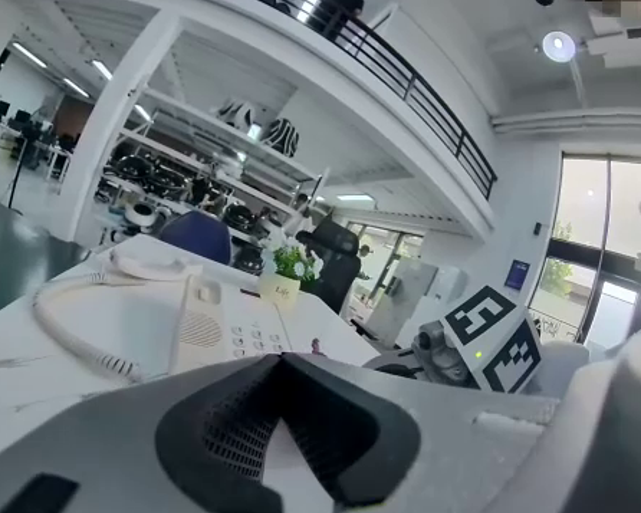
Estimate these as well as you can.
Range to the spot at <120, 216>? -> ~5.2 ft
Range to the spot at <173, 137>? -> ~17.1 ft
Range to the spot at <246, 102>? -> ~5.6 ft
Range to the spot at <449, 224>? -> ~13.2 ft
